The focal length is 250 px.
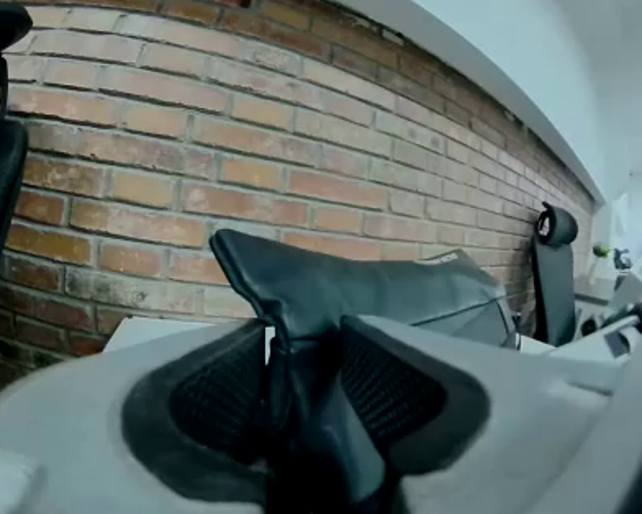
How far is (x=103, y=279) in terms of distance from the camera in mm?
329

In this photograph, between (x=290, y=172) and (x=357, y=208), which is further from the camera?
(x=357, y=208)

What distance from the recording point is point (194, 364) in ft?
0.221

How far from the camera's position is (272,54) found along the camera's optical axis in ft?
1.172

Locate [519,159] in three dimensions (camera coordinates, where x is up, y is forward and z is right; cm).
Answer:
(34.4, 78.2, 79.5)

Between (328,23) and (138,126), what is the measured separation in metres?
0.441

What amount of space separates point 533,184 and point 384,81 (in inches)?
34.51

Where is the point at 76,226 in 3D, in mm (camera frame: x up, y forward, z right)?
(28, 292, -391)

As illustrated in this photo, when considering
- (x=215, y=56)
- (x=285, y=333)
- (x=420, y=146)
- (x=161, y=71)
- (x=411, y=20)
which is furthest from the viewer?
(x=420, y=146)

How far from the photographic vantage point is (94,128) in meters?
0.268

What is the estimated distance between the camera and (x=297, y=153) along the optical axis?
42.1 cm

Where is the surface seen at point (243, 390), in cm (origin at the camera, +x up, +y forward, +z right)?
(-5.3, 9.2, -2.9)

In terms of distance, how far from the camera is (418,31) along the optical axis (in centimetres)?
39.6

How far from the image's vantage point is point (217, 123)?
352mm

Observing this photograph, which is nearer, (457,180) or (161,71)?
(161,71)

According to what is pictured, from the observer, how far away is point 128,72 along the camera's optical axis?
0.266 meters

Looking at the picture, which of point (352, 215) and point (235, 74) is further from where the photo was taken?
point (352, 215)

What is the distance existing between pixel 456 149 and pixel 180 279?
0.731 meters

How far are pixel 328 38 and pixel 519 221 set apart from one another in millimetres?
948

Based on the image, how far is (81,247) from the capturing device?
0.303 m

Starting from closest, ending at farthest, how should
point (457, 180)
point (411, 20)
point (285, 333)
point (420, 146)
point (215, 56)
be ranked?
point (285, 333) → point (215, 56) → point (411, 20) → point (420, 146) → point (457, 180)

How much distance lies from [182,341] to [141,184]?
0.369 metres

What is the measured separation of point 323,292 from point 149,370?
0.077m
